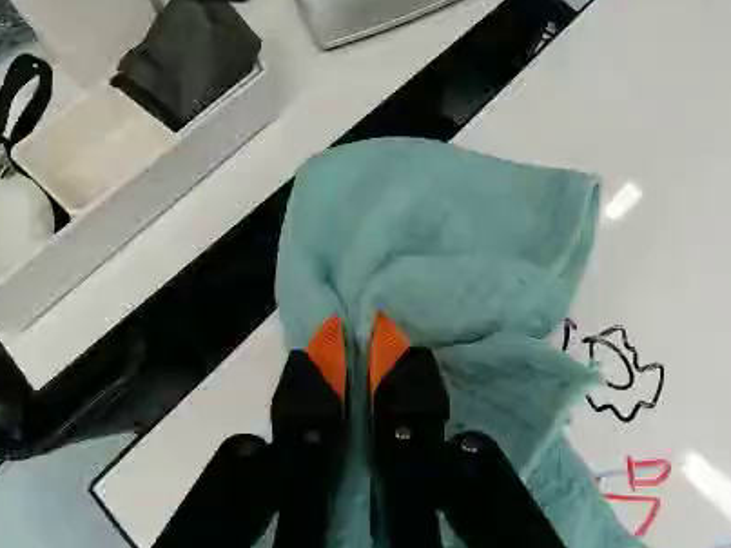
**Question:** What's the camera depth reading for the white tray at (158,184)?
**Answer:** Looking through the camera, the white tray at (158,184) is about 282mm away.

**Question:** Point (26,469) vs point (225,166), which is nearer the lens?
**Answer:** Checking point (26,469) against point (225,166), the one with less depth is point (225,166).

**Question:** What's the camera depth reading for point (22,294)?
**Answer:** The camera is separated from point (22,294) by 254mm.

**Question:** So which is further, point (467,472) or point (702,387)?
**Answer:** Between point (467,472) and point (702,387), the greater distance from the camera belongs to point (702,387).

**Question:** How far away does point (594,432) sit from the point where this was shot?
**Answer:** Looking through the camera, point (594,432) is about 216mm away.

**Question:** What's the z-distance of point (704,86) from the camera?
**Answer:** In this image, the depth of point (704,86) is roughly 296mm.

